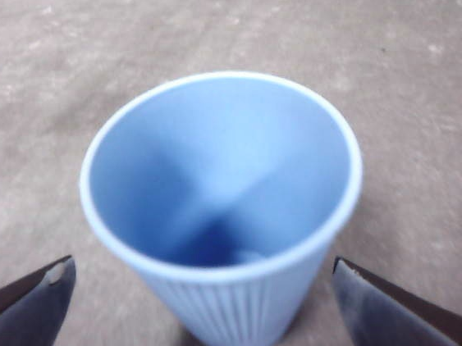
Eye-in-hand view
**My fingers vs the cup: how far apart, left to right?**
right by 0.7 centimeters

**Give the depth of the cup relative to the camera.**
16.9 centimeters

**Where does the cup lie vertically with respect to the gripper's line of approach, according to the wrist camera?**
up by 1.5 centimeters

